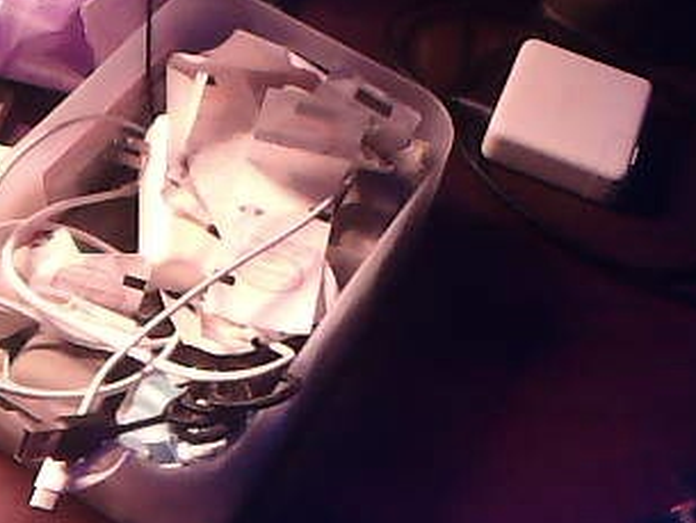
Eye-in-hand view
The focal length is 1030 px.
the depth at the box at (197,480)? Answer in a sentence.
The depth is 38 centimeters.
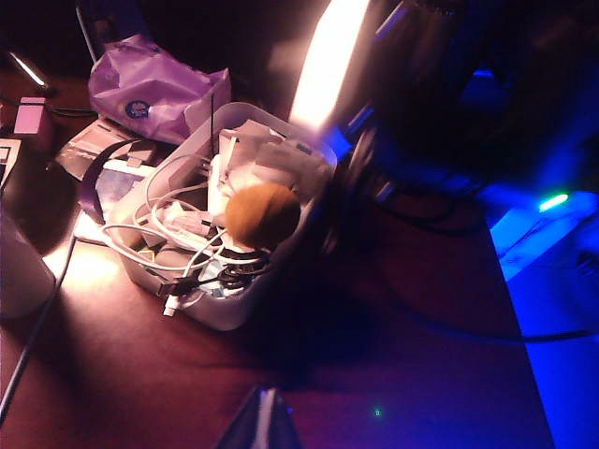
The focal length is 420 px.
the depth at the kiwi at (263,213)? Answer in a sentence.
The depth is 36 centimeters.
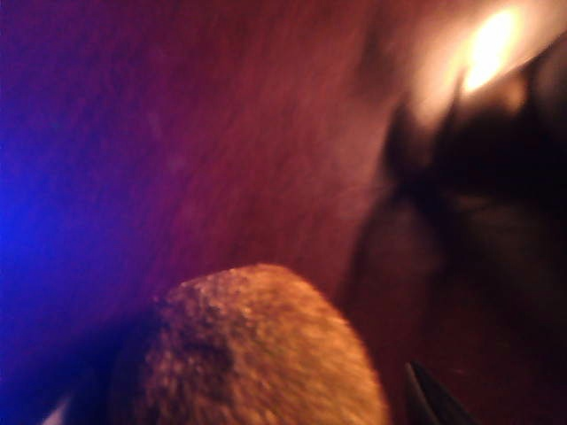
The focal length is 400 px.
the depth at the kiwi at (257,350)? Answer in a sentence.
The depth is 10 centimeters.
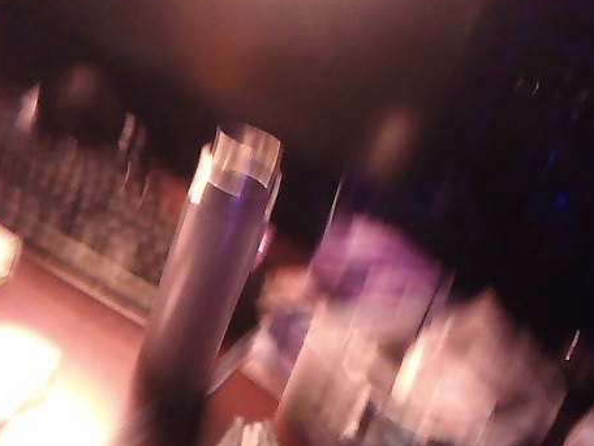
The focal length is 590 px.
the depth at point (106,414)? Answer in a sentence.
The depth is 46 centimeters.
